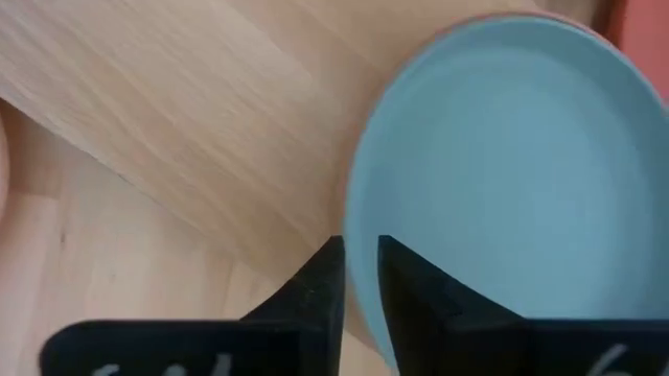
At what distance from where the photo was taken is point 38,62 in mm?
130

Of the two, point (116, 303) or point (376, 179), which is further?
point (116, 303)

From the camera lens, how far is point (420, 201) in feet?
0.508

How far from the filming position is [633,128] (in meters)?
0.163

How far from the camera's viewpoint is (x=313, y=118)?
15.7cm

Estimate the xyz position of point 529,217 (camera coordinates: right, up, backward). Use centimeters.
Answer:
(9.8, -1.4, -16.9)

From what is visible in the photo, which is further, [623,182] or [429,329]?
[623,182]

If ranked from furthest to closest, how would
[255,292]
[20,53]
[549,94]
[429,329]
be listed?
[255,292], [549,94], [20,53], [429,329]

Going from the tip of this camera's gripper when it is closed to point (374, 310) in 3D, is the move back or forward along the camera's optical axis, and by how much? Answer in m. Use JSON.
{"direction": "forward", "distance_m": 0.023}

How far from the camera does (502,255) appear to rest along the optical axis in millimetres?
167

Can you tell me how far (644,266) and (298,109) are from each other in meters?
0.192

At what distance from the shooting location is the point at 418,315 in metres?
0.070

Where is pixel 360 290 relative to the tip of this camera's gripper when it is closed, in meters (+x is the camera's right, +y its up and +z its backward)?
(0.000, -0.021, -0.022)

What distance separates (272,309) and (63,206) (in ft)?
0.535

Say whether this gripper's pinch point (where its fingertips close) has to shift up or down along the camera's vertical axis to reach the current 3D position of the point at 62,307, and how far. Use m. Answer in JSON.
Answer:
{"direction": "down", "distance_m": 0.042}

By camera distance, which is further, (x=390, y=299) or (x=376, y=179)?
(x=376, y=179)

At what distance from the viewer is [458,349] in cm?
5.3

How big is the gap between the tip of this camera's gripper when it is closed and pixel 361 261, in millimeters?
27

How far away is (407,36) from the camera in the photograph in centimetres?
16.5

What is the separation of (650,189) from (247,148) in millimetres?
201

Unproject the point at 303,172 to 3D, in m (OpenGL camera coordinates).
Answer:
(-0.014, 0.007, -0.157)

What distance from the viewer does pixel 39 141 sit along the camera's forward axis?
164mm

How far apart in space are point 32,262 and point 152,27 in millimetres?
129

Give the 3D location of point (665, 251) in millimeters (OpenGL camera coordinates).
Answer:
(167, -31, -169)

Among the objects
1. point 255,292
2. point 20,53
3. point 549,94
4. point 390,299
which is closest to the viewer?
point 390,299

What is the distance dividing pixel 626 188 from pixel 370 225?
0.140 metres

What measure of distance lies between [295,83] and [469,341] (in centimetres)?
13.1
